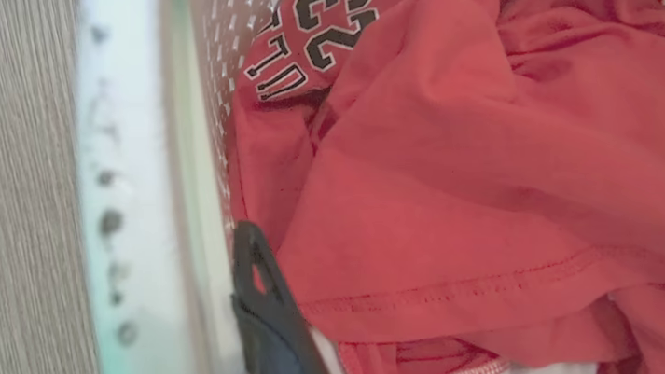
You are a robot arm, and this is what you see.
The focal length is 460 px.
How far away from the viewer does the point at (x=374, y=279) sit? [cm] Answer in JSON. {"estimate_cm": 16.1}
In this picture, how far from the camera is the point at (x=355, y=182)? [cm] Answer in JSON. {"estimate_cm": 15.8}
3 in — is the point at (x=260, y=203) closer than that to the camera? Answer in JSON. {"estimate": false}
